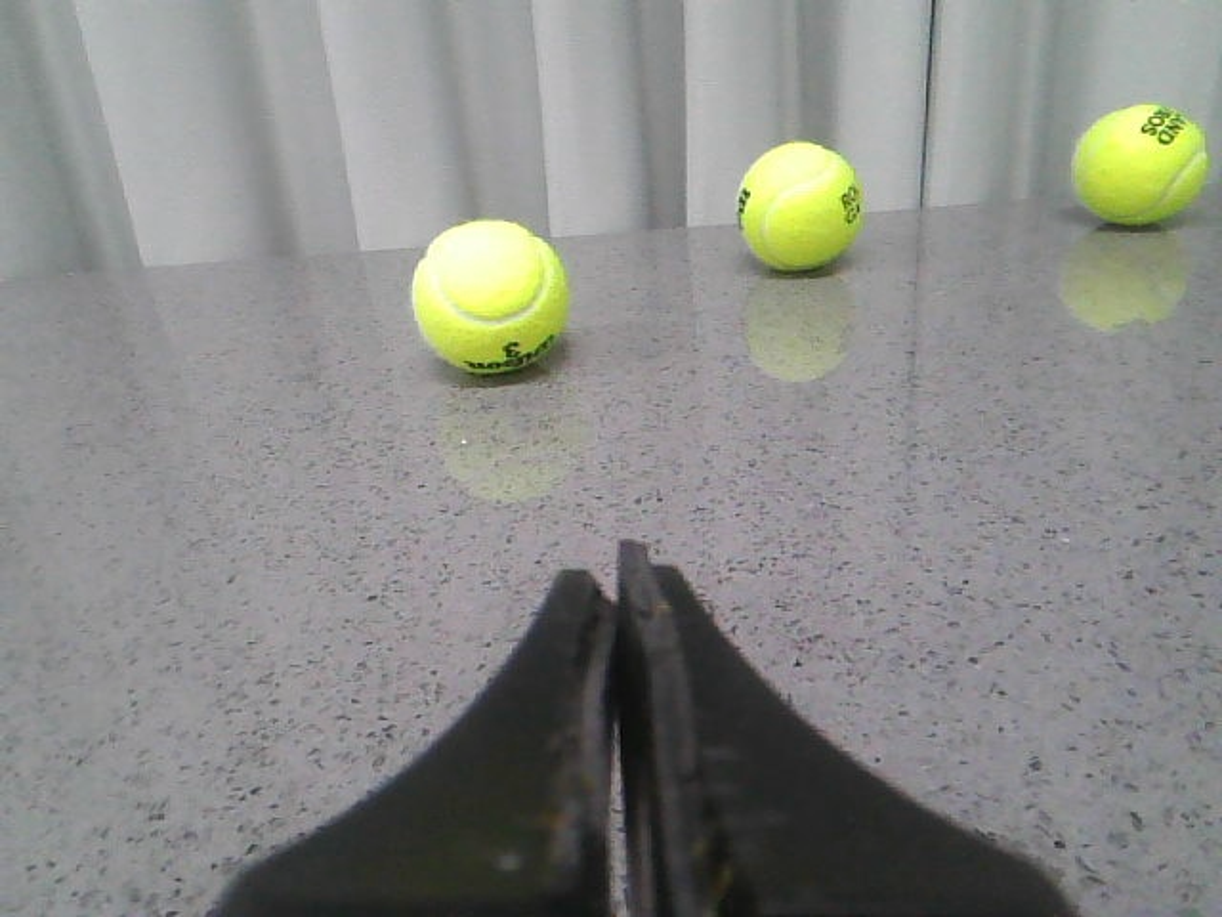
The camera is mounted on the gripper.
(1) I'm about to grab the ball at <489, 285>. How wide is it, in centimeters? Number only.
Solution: 6.6
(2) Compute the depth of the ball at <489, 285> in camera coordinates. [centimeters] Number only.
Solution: 38.7
